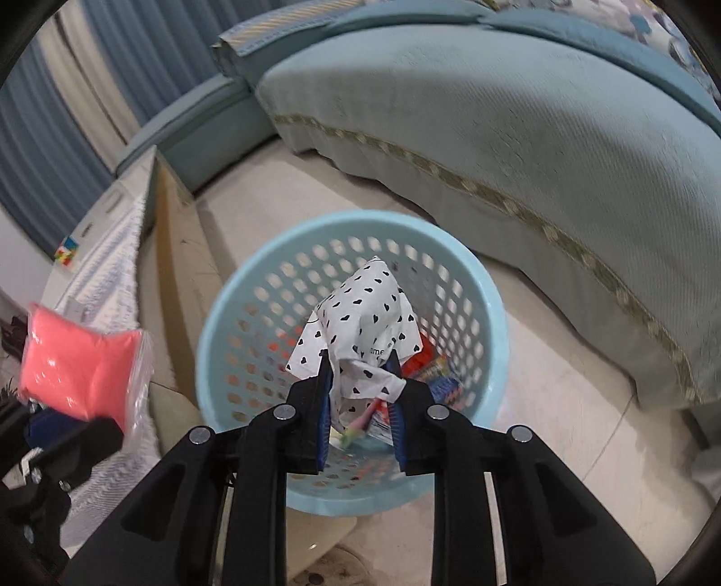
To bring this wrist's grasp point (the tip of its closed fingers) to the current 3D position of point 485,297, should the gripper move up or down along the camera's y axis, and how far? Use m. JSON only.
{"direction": "up", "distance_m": 0.033}

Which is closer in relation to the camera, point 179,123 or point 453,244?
point 453,244

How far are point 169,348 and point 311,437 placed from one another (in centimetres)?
24.8

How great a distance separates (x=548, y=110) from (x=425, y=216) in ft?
1.512

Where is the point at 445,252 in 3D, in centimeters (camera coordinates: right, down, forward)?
(7.3, -3.5, 22.9)

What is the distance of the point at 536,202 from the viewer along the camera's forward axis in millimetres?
347

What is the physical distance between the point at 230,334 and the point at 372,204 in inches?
23.69

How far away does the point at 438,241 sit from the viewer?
23.1 cm

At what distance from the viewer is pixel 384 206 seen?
0.741m

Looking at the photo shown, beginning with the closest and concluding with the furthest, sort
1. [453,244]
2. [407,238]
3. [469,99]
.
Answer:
1. [453,244]
2. [407,238]
3. [469,99]

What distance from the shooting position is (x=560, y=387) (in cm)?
39.5

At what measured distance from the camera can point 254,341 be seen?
29.4cm

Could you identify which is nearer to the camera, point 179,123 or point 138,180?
point 138,180

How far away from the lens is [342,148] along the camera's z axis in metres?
0.721

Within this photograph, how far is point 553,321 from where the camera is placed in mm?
457

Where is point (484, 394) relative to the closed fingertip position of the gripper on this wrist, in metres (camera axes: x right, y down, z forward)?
(0.079, 0.029, 0.030)

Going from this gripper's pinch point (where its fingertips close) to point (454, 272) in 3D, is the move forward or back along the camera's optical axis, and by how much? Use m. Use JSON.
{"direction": "forward", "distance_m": 0.102}

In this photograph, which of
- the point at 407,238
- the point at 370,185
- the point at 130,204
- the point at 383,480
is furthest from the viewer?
the point at 370,185

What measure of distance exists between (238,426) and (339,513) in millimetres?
123

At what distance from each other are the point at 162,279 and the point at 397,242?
329mm

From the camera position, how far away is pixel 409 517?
349 millimetres

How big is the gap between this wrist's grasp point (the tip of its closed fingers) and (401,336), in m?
0.028

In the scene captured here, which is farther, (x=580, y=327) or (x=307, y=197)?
(x=307, y=197)

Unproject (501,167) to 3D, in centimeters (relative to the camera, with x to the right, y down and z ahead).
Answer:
(21.8, -19.4, 35.8)

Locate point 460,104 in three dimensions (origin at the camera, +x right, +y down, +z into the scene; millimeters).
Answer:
(151, -282, 328)

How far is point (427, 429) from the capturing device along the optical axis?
0.072 m

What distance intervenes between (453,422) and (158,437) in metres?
0.184
